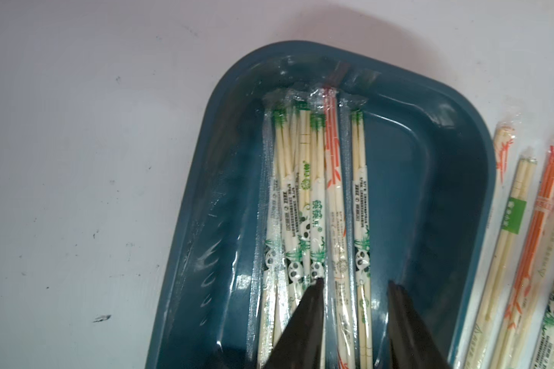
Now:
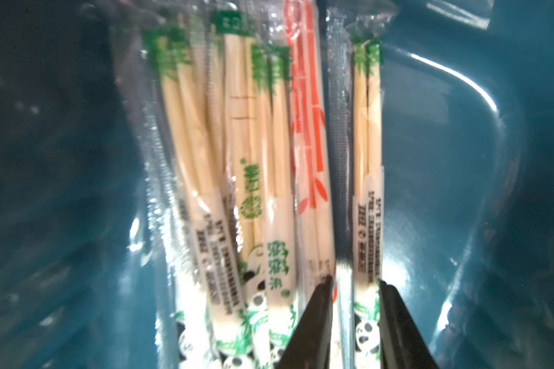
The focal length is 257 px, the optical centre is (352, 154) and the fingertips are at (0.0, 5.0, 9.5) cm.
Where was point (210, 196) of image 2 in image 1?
[289, 176]
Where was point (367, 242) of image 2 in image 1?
[360, 204]
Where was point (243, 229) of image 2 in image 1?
[301, 195]
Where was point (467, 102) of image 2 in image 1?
[406, 136]
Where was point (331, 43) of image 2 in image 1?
[342, 112]
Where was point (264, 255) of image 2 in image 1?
[310, 208]
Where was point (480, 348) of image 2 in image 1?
[423, 265]
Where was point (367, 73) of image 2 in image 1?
[357, 123]
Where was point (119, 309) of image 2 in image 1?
[237, 250]
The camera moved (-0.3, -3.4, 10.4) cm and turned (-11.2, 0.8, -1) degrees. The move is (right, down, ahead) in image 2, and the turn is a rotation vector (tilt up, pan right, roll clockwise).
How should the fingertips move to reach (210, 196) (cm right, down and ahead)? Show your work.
Same point in image 1: (289, 176)
Lens distortion: small
Corrected for the turn = (289, 176) rotated by (11.2, -0.8, 1) degrees = (285, 124)
Shift in x = 285 - 210 = 75 px
Pixels from centre = 285 - 352 = -67 px
Depth = (focal length · move right - pixels from centre · move ahead) / shift = (257 · (-0.3) - (-67) · 10.4) / 75 = (-77.1 - (-696.8)) / 75 = 619.7 / 75 = 8.3 cm
Right of the camera = (x - centre x) · depth / focal length = (210 - 352) · 8.3 / 257 = -4.6 cm
Down from the camera = (y - centre y) · depth / focal length = (196 - 154) · 8.3 / 257 = 1.4 cm
Offset = (right, down, depth) - fingertips = (-4.6, 1.4, 8.3) - (0.0, 5.0, 9.5) = (-4.6, -3.6, -1.2) cm
Would the fingertips close on that exact spot? no
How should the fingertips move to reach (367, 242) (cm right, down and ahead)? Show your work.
Same point in image 1: (360, 204)
Lens distortion: small
Corrected for the turn = (360, 204) rotated by (11.2, -0.8, 1) degrees = (356, 153)
Shift in y = 153 - 242 = -89 px
Pixels from centre = 153 - 154 = -1 px
Depth = (focal length · move down - pixels from centre · move ahead) / shift = (257 · (-3.4) - (-1) · 10.4) / (-89) = (-873.8 - (-10.4)) / (-89) = -863.4 / (-89) = 9.7 cm
Right of the camera ≈ 0.6 cm
Down from the camera ≈ 3.1 cm
Offset = (right, down, depth) - fingertips = (0.6, 3.1, 9.7) - (0.0, 5.0, 9.5) = (0.6, -1.9, 0.2) cm
Would the fingertips close on that exact spot? maybe
